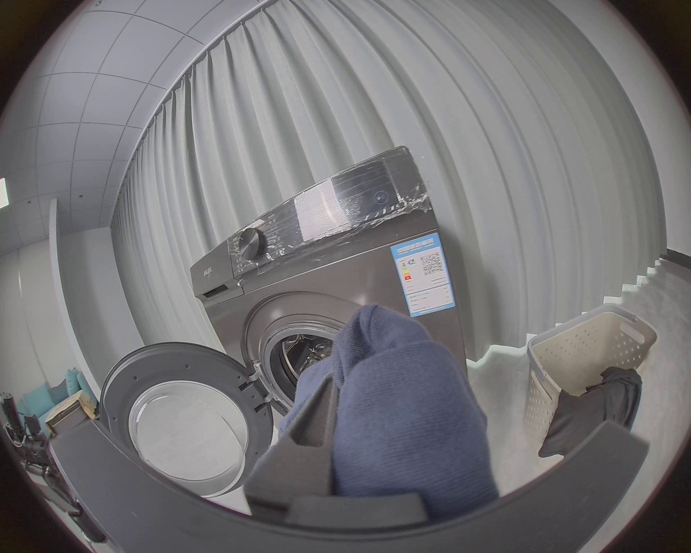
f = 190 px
From the camera, how far is the spot at (410, 222)?
Around 9.3 in
Measure the spot at (249, 277) to the spot at (410, 222), straight line.
Around 12.1 in
Tell me how far into the scene the spot at (337, 322) sits, measured from the camera.
Around 12.8 in
What is the depth value of the spot at (249, 277)?
Around 13.7 in
Camera distance of the spot at (516, 309)?
Around 26.1 in
